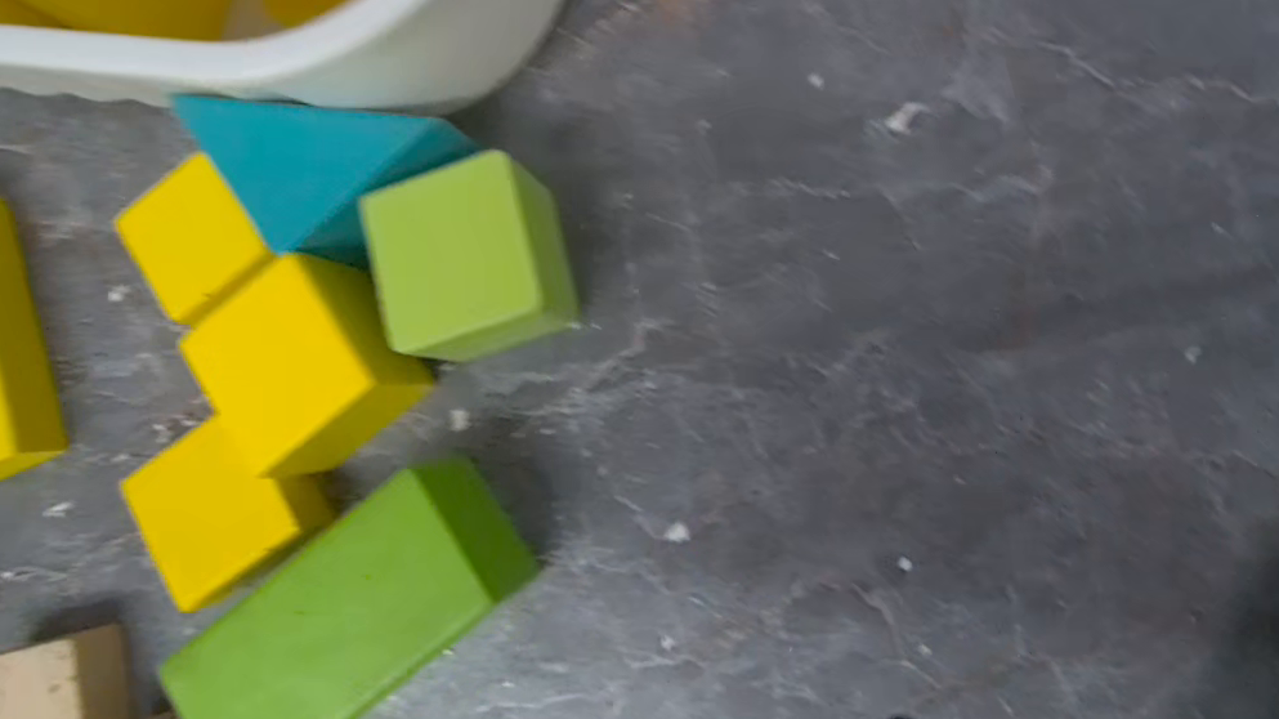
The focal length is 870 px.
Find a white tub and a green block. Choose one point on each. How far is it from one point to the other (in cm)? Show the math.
White tub: pixel (402, 41), depth: about 14.3 cm
Green block: pixel (411, 568), depth: about 15.8 cm
Offset across the image: about 8.5 cm
Depth offset = 15.8 - 14.3 = 1.5 cm
Distance = sqrt(offset across the image^2 + depth offset^2) = sqrt(8.5^2 + 1.5^2) = 8.6 cm
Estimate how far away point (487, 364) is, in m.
0.191
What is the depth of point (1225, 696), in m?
0.168
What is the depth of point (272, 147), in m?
0.170
